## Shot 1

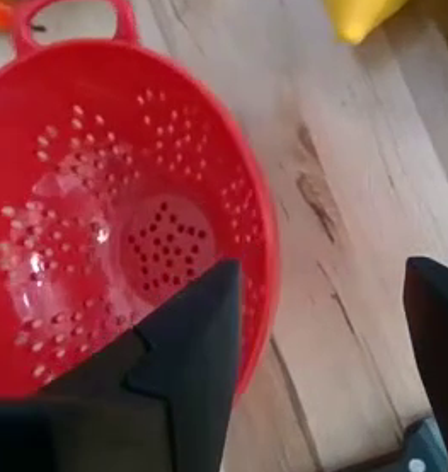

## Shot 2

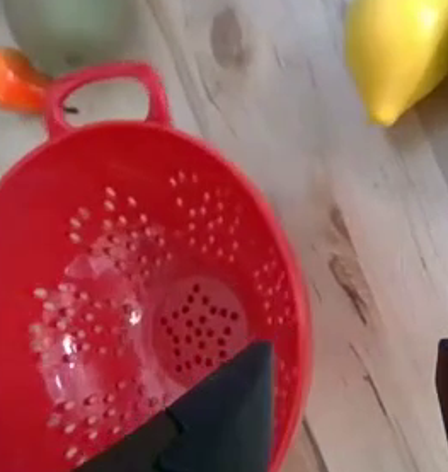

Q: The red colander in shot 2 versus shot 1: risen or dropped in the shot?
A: dropped
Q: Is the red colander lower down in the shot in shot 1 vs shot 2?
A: no
